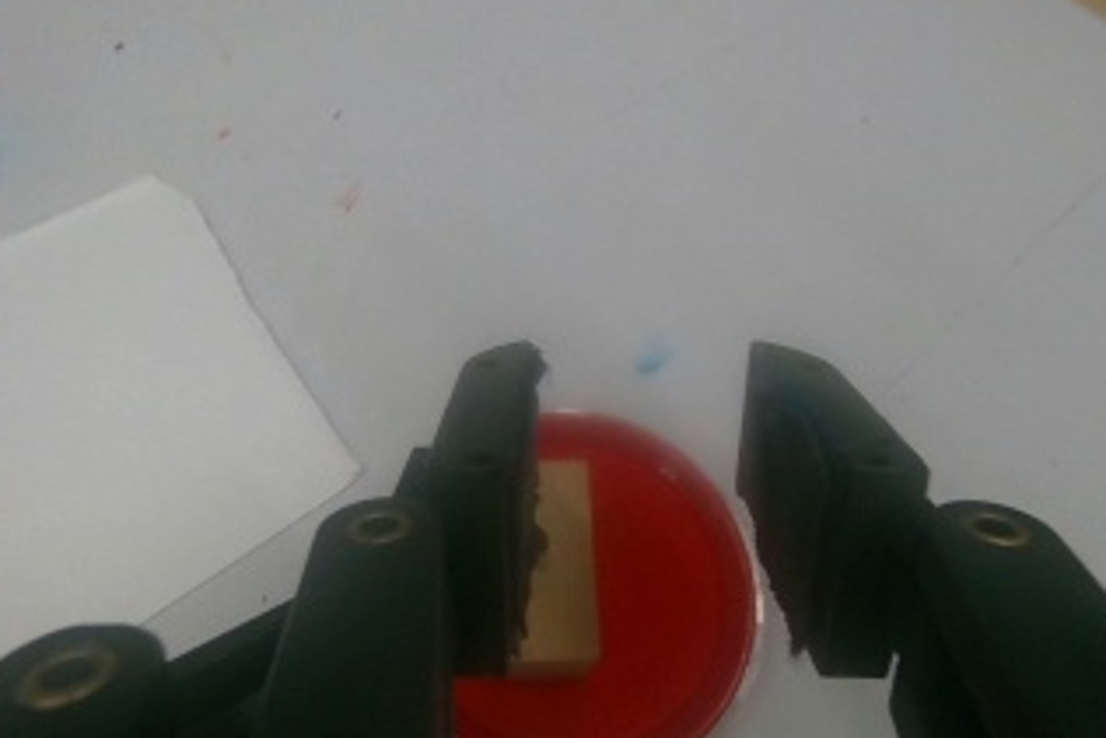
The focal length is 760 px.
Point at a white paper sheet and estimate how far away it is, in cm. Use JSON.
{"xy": [50, 400], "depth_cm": 17.0}
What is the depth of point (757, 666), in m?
0.162
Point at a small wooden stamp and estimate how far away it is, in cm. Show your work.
Location: (561, 557)
Edge pixels: (556, 459), (556, 676)
Apparent span = 676 − 459 = 217 px
Real span ≈ 3.9 cm
Distance = focal length × real span / apparent span = 760 × 3.9 / 217 = 13.7 cm
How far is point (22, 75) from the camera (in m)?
0.219
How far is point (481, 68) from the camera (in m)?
0.245
